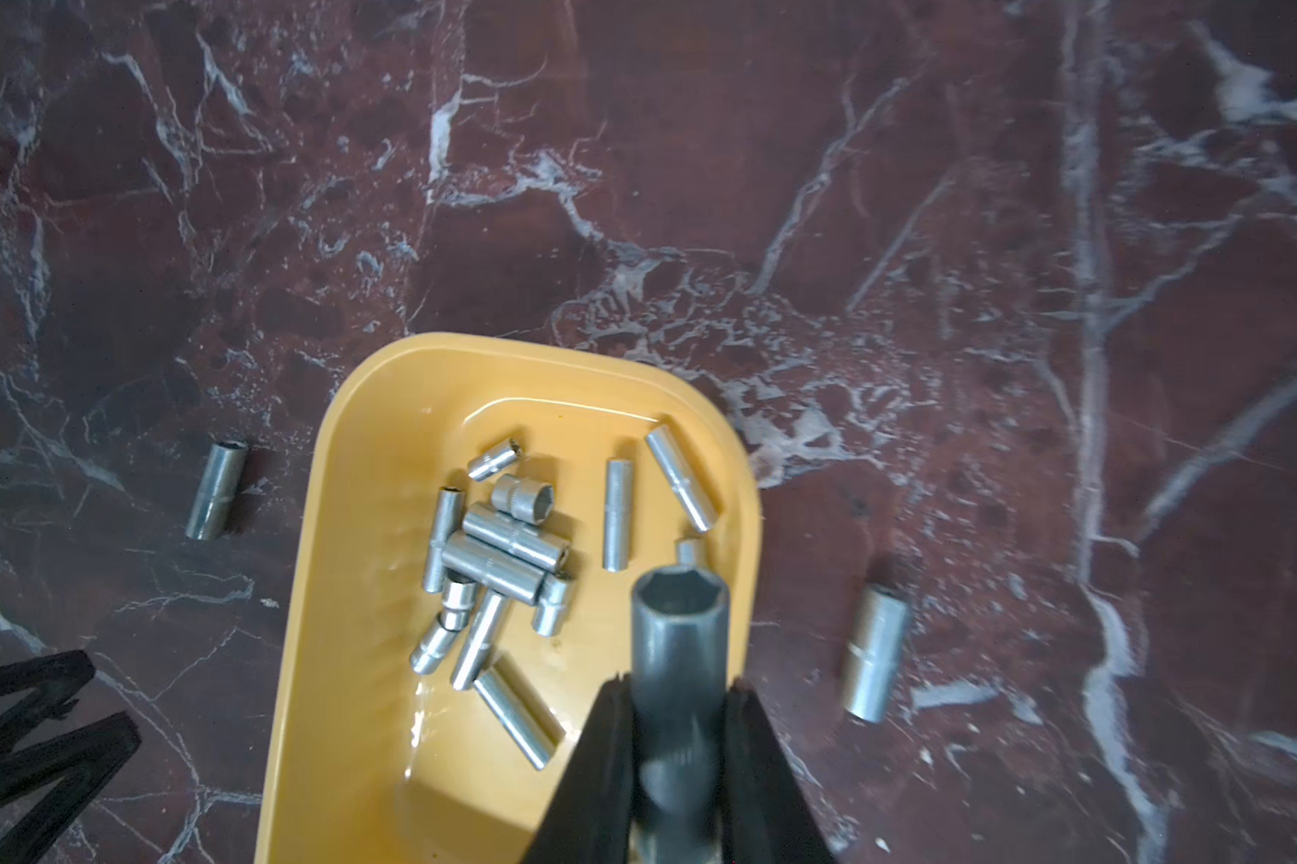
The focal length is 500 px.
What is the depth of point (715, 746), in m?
0.08
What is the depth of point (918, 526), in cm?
21.3
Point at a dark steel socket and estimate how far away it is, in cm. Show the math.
Location: (682, 637)
Opposite edges: (635, 706), (722, 707)
Size in the image = √((722 - 635)² + (707 - 706)²) = 87 px
Real size ≈ 1.4 cm
Depth = focal length · real size / size in the image = 500 · 1.4 / 87 = 8.0 cm
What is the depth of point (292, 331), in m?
0.27
